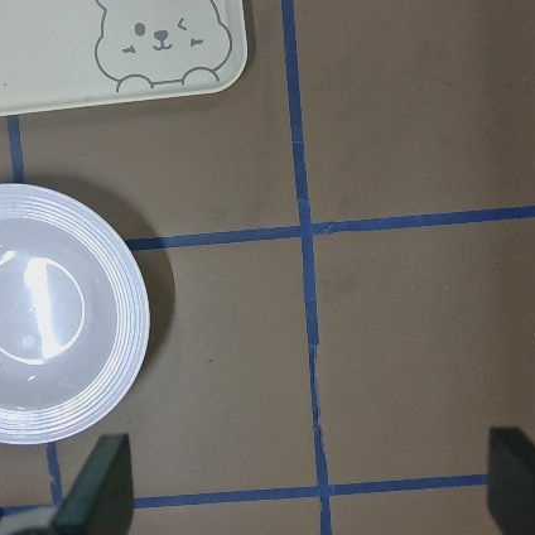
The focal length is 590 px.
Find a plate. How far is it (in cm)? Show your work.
Location: (17, 298)
Edge pixels: (17, 184), (17, 443)
Apparent size = 443 - 184 = 259 px
Real size ≈ 22.5 cm
Depth = focal length · real size / apparent size = 590 · 22.5 / 259 = 51.3 cm
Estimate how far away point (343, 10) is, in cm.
48.9
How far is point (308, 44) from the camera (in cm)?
49.3
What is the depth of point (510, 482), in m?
0.133
